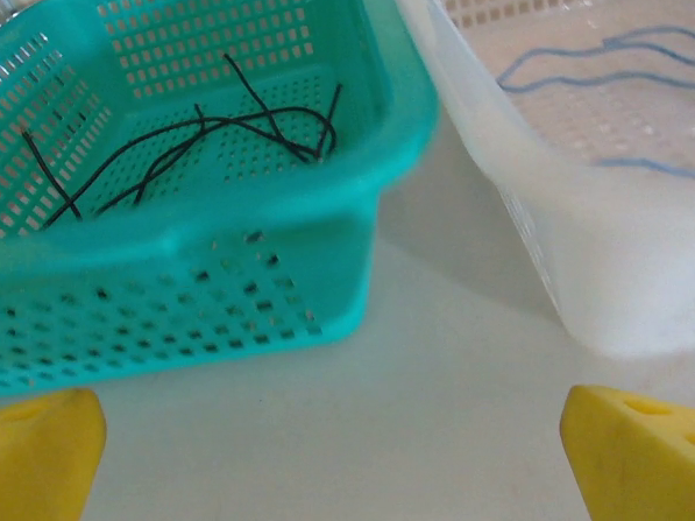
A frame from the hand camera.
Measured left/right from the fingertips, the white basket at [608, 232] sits 0.04 m to the right.
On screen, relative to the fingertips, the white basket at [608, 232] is higher.
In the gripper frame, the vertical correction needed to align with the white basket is 0.04 m up.
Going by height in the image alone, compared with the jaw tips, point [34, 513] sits lower.
